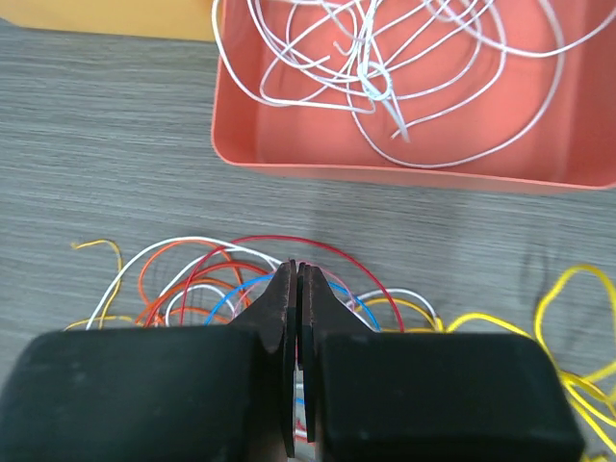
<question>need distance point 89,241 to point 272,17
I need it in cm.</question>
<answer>19.5cm</answer>
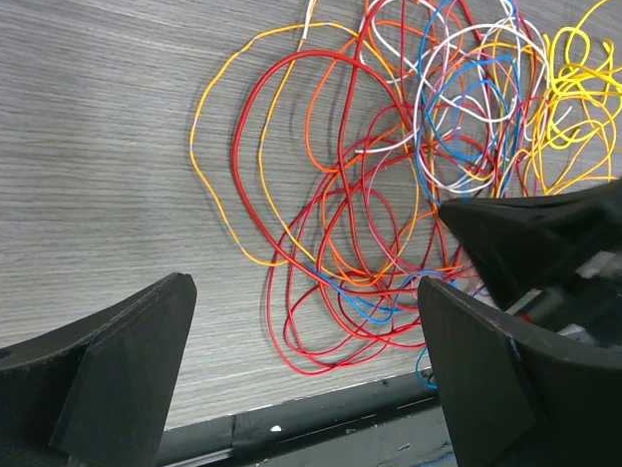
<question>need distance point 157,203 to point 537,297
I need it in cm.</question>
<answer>20.8cm</answer>
